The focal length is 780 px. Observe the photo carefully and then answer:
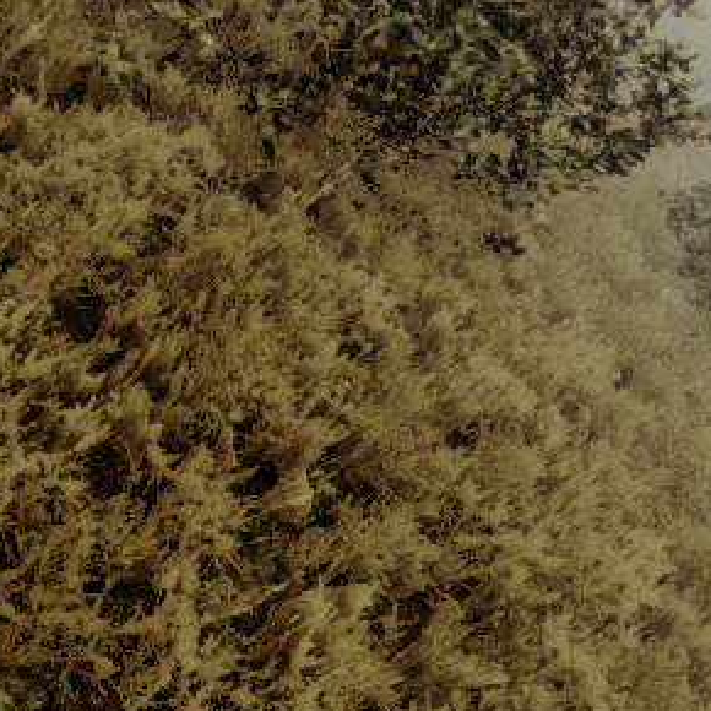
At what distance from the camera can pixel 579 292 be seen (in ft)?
22.3

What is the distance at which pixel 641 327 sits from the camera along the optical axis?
7.03 metres

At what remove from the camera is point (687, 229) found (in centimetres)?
1024

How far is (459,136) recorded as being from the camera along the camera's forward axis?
4848 millimetres

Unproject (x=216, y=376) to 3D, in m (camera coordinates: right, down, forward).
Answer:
(-0.62, 0.07, 3.51)

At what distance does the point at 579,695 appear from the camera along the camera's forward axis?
13.4 ft

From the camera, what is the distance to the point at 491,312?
5.92 m

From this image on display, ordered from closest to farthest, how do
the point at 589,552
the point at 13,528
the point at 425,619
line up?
the point at 13,528
the point at 425,619
the point at 589,552

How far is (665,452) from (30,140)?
526 cm

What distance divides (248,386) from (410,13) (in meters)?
2.49

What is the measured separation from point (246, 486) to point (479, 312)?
2439mm

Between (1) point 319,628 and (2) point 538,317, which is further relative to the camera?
(2) point 538,317

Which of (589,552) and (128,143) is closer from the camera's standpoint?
(128,143)

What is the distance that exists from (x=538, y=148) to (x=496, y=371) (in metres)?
1.55

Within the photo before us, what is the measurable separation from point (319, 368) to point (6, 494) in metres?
1.89

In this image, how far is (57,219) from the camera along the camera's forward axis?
337 centimetres

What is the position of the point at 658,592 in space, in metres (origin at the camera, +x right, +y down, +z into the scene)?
(1.77, 1.34, 5.08)

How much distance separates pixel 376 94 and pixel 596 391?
294cm

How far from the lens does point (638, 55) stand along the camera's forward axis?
5.19 m

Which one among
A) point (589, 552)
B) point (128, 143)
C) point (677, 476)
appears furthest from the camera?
point (677, 476)

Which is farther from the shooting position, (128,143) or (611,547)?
(611,547)

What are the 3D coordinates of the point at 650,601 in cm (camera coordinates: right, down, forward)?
(173, 140, 509)

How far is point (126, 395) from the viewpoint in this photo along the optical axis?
323cm
